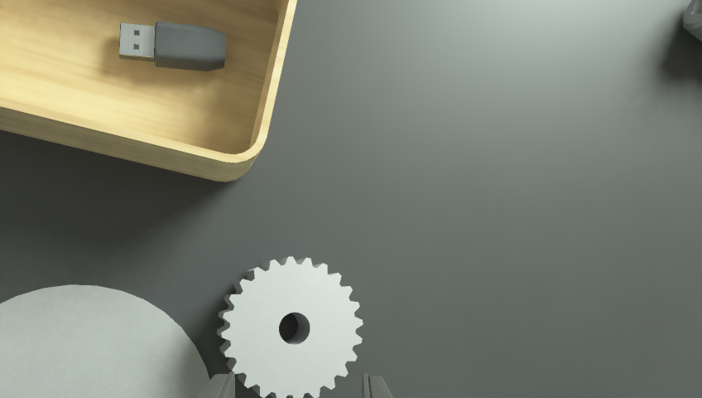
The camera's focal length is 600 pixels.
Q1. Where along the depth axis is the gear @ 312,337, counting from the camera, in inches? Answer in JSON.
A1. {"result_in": 8.1}

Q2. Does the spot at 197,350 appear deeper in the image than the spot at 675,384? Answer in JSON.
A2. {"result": false}

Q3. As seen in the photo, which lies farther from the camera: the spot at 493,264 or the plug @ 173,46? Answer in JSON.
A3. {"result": "spot at 493,264"}

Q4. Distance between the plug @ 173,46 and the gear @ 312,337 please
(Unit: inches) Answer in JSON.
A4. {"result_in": 4.5}

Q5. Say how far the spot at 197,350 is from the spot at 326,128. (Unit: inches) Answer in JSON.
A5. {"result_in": 3.8}

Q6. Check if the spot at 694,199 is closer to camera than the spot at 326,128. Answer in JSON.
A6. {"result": false}

